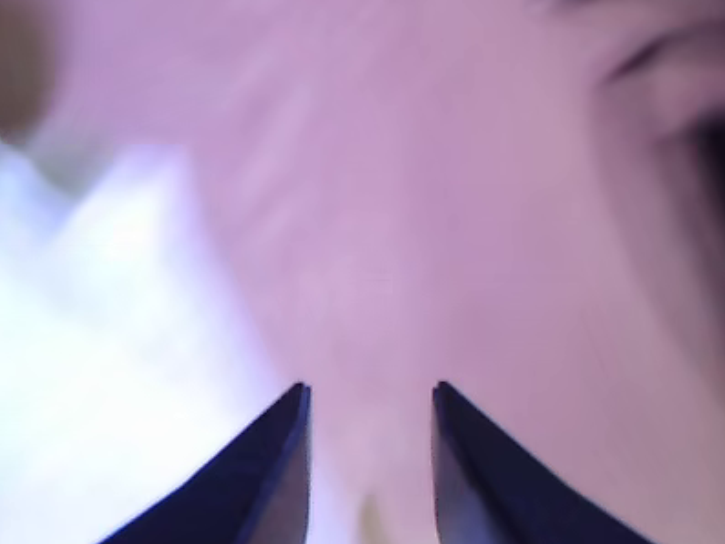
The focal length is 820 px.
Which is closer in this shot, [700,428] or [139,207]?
[139,207]

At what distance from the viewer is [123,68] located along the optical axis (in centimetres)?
20.8

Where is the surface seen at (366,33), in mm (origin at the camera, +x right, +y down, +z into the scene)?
(1, -73, 252)

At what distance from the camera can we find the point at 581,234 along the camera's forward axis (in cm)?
27.1

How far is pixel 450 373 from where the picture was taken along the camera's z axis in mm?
229

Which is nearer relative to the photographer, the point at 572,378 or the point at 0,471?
the point at 0,471

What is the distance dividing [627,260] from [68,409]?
0.184 meters

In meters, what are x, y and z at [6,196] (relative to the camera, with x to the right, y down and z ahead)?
(-0.080, -0.017, 0.185)

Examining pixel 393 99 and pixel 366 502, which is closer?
pixel 366 502

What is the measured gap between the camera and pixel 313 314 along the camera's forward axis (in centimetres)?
21.4

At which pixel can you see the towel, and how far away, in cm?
(39,397), 17.7 cm

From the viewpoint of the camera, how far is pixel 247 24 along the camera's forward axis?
231 millimetres

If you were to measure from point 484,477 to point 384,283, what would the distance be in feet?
0.429

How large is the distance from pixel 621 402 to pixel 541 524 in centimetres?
18.0

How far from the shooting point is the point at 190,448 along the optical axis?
0.189 metres

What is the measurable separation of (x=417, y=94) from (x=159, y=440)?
131mm

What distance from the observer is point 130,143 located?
20.3 centimetres

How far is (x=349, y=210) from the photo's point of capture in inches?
9.04
